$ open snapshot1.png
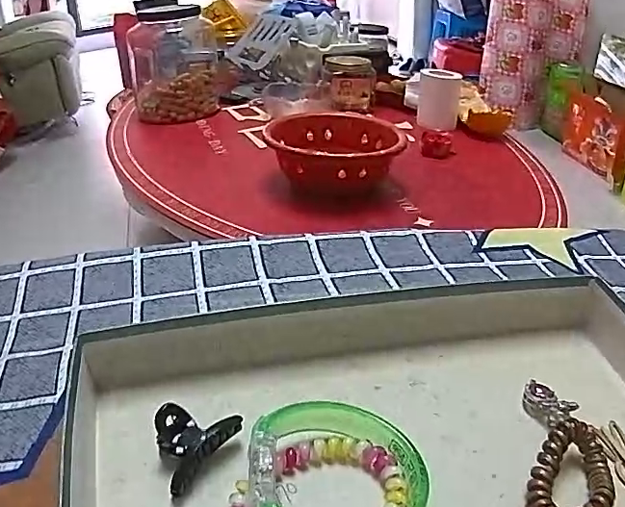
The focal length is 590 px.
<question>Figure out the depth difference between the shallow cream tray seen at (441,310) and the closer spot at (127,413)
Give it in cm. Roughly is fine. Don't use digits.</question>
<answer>Five centimetres.</answer>
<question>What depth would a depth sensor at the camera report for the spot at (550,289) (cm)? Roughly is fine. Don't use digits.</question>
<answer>Thirty-two centimetres.</answer>
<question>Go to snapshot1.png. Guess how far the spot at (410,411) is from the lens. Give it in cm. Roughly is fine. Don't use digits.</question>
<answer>Twenty-seven centimetres.</answer>
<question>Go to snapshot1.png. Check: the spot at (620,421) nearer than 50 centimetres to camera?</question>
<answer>Yes.</answer>
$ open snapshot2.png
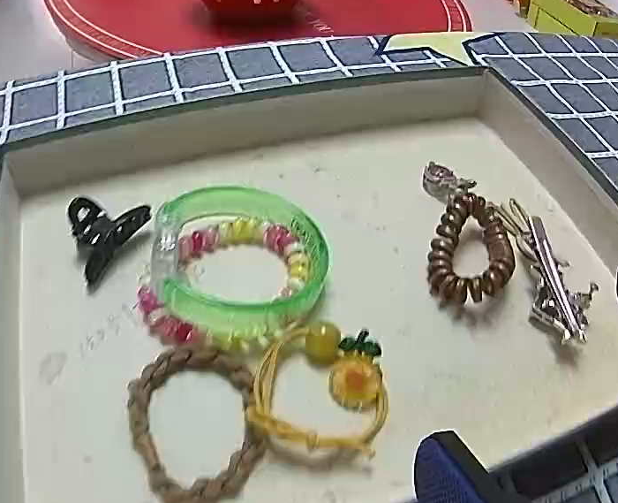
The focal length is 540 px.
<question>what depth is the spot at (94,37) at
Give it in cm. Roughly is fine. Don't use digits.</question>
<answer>Sixty-six centimetres.</answer>
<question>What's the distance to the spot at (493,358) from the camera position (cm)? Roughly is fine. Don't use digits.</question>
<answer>Twenty-one centimetres.</answer>
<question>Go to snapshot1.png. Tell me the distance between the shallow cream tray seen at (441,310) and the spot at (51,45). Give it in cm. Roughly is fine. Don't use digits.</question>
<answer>Two hundred twenty-four centimetres.</answer>
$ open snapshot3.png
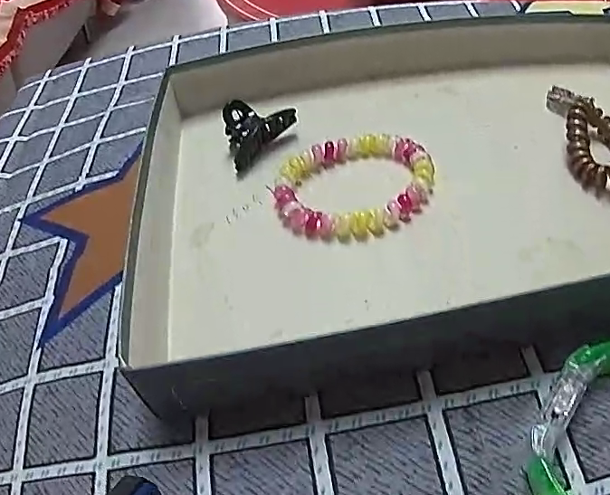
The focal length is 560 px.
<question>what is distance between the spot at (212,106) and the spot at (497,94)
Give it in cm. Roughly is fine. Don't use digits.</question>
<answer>Seventeen centimetres.</answer>
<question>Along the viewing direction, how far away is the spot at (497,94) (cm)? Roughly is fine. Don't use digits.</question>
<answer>Thirty centimetres.</answer>
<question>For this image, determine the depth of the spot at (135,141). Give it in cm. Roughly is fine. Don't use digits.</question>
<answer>Thirty-two centimetres.</answer>
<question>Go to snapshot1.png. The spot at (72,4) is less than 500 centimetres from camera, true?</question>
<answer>Yes.</answer>
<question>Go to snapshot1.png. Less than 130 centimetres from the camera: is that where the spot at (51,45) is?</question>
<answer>No.</answer>
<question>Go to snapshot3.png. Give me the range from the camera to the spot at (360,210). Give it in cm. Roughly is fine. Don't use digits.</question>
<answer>Twenty-three centimetres.</answer>
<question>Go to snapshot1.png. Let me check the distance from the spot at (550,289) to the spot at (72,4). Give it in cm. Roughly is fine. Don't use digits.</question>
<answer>Four hundred fifty-eight centimetres.</answer>
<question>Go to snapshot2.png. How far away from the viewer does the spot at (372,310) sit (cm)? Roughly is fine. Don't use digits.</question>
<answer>Twenty-two centimetres.</answer>
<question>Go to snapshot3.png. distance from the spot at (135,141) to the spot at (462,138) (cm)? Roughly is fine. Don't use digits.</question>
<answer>Nineteen centimetres.</answer>
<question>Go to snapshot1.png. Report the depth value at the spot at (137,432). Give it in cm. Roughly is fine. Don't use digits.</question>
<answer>Twenty-five centimetres.</answer>
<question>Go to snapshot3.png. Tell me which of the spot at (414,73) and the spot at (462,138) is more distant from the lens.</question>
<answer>The spot at (414,73).</answer>
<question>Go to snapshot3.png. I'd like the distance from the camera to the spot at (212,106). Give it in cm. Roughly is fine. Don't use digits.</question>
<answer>Thirty-three centimetres.</answer>
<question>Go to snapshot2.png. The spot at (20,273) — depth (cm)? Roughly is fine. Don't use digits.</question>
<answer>Twenty-two centimetres.</answer>
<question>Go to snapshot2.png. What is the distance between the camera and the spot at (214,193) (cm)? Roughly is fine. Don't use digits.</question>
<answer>Twenty-four centimetres.</answer>
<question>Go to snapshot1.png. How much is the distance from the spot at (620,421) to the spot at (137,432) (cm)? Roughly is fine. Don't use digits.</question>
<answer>Twenty-four centimetres.</answer>
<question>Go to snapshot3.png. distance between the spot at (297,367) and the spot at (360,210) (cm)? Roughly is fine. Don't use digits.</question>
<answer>Eight centimetres.</answer>
